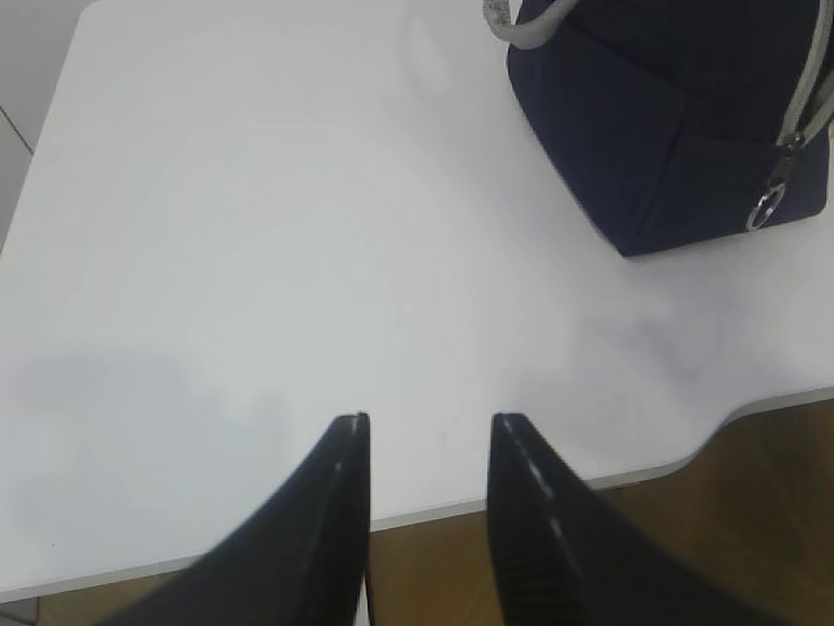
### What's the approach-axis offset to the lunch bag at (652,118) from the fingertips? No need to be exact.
24 centimetres

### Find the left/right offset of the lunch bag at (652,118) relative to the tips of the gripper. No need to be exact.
12 centimetres to the right

